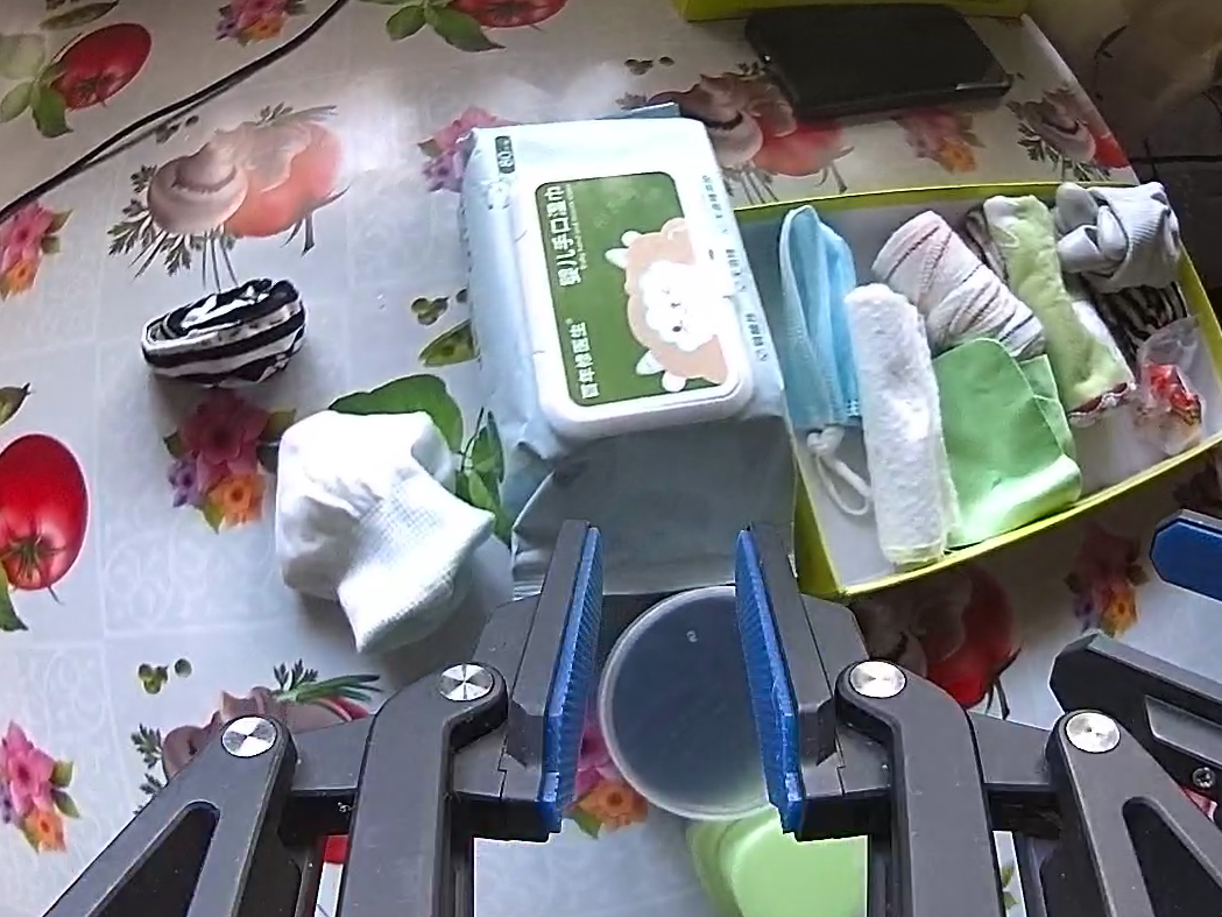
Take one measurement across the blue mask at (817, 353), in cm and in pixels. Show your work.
True size ≈ 10.8 cm
Opposite edges: (809, 207), (826, 486)
Size in pixels = √((826 - 809)² + (486 - 207)²) = 280 px
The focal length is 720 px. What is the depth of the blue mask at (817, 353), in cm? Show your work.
Distance from the camera = focal length · true size / size in pixels = 720 · 10.8 / 280 = 27.8 cm
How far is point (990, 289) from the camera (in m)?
0.27
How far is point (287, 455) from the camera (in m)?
0.21
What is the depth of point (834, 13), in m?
0.38
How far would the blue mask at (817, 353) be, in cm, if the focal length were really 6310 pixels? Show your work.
Distance from the camera = focal length · true size / size in pixels = 6310 · 10.8 / 280 = 243.4 cm
